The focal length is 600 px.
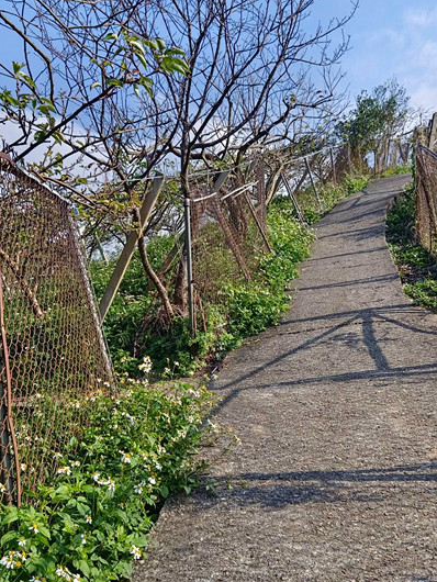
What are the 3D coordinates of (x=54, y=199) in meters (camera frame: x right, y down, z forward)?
(-1.10, -0.62, 4.10)

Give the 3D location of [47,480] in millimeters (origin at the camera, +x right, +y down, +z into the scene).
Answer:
(-904, 1003, 3261)

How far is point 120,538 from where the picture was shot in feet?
9.39

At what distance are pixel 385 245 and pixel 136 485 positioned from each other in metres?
8.19

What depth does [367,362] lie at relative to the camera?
534 cm

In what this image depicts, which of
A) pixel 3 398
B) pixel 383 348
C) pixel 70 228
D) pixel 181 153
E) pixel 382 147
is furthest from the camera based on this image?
pixel 382 147

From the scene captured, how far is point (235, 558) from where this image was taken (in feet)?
9.61

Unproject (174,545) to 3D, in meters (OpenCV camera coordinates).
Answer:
(-0.22, 1.29, 3.11)

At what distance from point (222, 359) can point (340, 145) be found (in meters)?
15.2

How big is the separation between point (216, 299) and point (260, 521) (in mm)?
4238

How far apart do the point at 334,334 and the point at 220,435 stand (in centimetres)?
238

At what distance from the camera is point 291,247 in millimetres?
10486

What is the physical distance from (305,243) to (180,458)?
8.32 metres

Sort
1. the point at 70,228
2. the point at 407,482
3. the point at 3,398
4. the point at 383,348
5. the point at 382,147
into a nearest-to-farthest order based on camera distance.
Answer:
1. the point at 3,398
2. the point at 407,482
3. the point at 70,228
4. the point at 383,348
5. the point at 382,147

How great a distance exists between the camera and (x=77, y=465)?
327 cm

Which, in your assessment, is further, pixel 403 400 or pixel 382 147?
pixel 382 147

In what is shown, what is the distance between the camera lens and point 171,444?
3.76m

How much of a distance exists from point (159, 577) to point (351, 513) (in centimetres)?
103

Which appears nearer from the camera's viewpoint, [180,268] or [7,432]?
[7,432]

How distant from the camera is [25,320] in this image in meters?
3.67

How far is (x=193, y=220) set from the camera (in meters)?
6.81

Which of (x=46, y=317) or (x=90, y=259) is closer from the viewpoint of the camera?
(x=46, y=317)

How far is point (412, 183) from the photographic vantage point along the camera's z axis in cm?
1561
